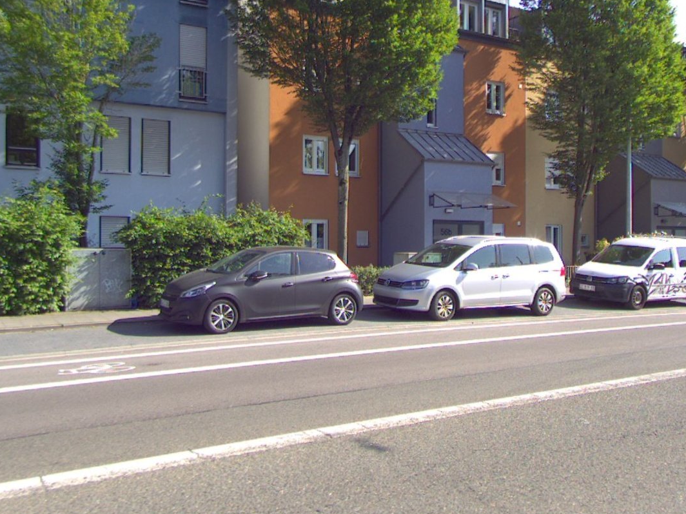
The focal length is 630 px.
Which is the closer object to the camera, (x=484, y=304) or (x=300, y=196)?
(x=484, y=304)

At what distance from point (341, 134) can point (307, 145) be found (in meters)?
7.19

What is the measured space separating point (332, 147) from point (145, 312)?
8034mm

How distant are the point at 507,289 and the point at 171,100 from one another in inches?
409

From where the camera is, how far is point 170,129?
58.8 ft

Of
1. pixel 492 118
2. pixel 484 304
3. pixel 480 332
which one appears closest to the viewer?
pixel 480 332

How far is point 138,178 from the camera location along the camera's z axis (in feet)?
57.5

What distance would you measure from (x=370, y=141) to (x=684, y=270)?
10317 millimetres

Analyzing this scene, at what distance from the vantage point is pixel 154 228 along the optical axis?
13.5 meters

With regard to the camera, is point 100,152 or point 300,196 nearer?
point 100,152

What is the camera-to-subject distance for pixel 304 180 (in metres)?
21.1

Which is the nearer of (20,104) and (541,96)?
(20,104)

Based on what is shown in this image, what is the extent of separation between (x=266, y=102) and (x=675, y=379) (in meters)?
15.9

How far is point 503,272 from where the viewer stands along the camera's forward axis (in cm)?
1438

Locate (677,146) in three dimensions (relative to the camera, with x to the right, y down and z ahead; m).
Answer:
(15.99, -5.13, 31.41)

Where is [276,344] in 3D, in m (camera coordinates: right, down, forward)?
(-1.01, 1.25, 9.40)

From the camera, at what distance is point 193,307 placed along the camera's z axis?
35.4 ft

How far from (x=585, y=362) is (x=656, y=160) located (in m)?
23.1

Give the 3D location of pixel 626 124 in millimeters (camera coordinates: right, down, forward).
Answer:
(9495, -4309, 21911)

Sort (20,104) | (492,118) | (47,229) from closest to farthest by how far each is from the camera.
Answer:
(47,229) → (20,104) → (492,118)

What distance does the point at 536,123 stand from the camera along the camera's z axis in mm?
26543

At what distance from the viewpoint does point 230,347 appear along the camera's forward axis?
9230mm

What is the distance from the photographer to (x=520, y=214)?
26.2 metres
